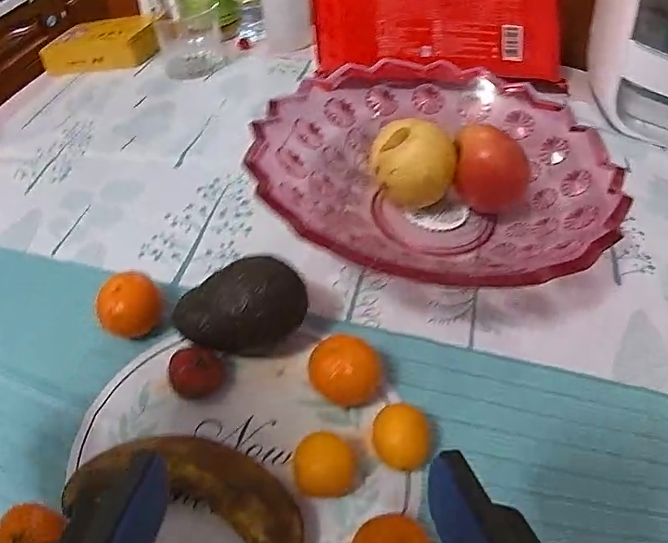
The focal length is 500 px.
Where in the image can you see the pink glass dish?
(296, 150)

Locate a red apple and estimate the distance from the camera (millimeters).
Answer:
[492, 168], 344 millimeters

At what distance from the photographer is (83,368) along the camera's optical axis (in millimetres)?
296

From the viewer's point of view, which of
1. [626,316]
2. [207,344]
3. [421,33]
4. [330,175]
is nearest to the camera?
[207,344]

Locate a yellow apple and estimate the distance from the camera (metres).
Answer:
[412,162], 0.341 metres

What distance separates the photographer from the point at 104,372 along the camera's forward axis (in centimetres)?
29.4

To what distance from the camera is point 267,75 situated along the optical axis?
56.3 centimetres

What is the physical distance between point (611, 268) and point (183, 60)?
20.35 inches

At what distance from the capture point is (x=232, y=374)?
0.961 ft

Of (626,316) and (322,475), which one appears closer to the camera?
(322,475)

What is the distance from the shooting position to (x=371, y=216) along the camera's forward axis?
382mm

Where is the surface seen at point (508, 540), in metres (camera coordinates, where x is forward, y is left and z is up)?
(0.075, -0.032, -0.046)

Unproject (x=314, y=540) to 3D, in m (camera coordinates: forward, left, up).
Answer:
(0.225, 0.008, -0.135)

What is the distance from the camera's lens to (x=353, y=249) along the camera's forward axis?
0.876 feet

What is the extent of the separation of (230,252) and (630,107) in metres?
0.45

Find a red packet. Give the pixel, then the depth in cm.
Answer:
(435, 11), 47.7 cm

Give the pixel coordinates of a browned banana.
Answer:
[215, 476]

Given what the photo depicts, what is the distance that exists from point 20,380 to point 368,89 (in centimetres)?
36.6

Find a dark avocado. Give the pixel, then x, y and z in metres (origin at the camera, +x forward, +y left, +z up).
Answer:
(241, 305), at (0.269, 0.051, -0.018)

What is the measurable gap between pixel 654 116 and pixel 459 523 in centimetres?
54.7

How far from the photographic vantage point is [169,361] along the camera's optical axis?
300mm

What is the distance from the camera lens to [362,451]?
25.9 cm

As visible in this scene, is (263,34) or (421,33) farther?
(263,34)
